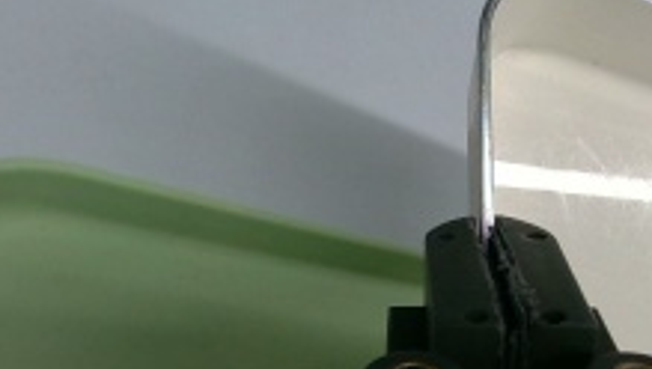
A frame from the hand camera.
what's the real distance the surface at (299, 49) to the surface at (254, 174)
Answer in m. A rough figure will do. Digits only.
0.07
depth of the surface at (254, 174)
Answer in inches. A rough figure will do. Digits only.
8
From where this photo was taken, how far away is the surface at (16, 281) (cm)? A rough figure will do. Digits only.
15
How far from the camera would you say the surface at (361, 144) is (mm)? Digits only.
251
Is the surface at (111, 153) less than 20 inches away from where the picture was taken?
yes
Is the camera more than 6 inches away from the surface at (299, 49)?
yes
